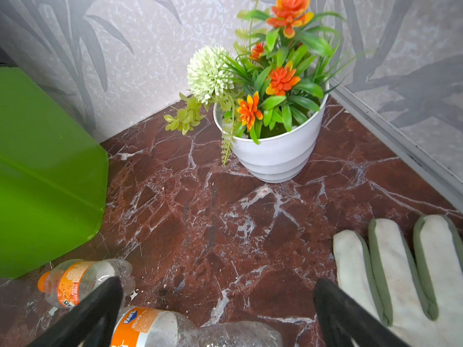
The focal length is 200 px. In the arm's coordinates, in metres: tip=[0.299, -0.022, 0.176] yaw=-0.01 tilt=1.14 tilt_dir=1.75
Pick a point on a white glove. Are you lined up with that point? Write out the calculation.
White glove: pixel (425, 270)
Going straight down, the gripper lands at: (268, 309)
Error right in the image ≈ 0.150 m
Error up in the image ≈ 0.023 m
Image right, in the arm's axes = (cos(yaw), sin(yaw)) = (cos(-0.01), sin(-0.01)) = (1.000, -0.010)
Image up, in the arm's axes = (-sin(yaw), cos(yaw)) = (0.010, 1.000)
Move = error right · image right + error up · image up = 0.150 · (1.000, -0.010) + 0.023 · (0.010, 1.000) = (0.150, 0.021) m
Target = tip + move = (0.299, -0.022) + (0.150, 0.021) = (0.449, -0.001) m
Distance to move = √(0.150² + 0.021²) = 0.151 m
Lined up (within 0.02 m)? 0.151 ≥ 0.02, so no
